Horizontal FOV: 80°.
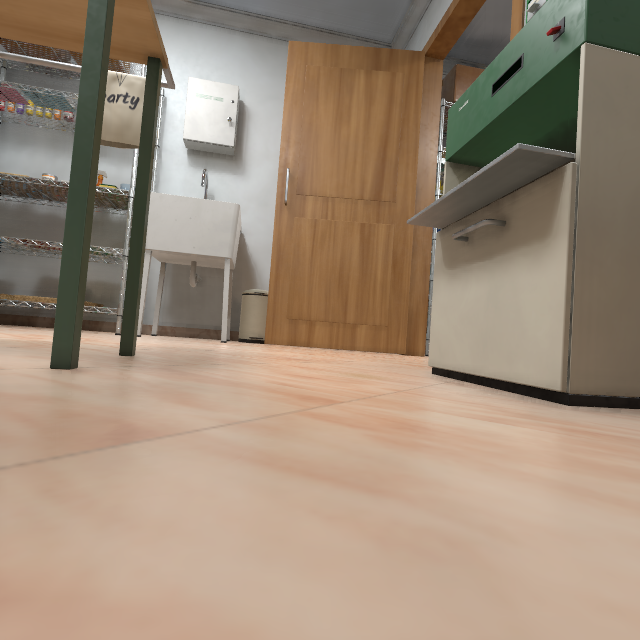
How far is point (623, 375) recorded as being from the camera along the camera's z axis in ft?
2.138

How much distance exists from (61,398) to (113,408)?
0.074 metres

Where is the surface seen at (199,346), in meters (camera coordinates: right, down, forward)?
(-0.529, 0.116, 1.684)

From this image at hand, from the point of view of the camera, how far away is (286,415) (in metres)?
0.395

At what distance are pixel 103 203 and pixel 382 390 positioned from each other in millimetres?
2698

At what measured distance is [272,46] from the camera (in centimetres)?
303.4

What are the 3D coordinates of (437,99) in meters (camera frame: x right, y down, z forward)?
(0.806, -1.513, 2.632)

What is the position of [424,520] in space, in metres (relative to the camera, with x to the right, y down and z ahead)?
(0.050, 0.095, 0.183)

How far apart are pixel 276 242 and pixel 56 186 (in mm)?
1375

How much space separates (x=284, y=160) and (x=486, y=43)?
6.555 ft

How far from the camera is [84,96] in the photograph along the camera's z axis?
63.0cm

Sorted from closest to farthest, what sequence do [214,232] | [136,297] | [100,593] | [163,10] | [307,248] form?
[100,593] < [136,297] < [214,232] < [307,248] < [163,10]

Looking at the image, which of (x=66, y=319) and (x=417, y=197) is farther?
(x=417, y=197)

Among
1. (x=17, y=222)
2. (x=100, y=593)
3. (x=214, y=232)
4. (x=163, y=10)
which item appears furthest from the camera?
(x=163, y=10)

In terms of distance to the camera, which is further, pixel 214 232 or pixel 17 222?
pixel 17 222

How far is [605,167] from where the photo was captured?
65.7 centimetres

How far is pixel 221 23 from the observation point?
2.949 metres

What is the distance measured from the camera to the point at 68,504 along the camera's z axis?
0.172 meters

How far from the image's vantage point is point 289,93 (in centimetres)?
255.3

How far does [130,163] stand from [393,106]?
1917mm

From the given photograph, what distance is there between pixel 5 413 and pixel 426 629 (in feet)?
1.179

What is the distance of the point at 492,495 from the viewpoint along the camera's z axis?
22.0 cm
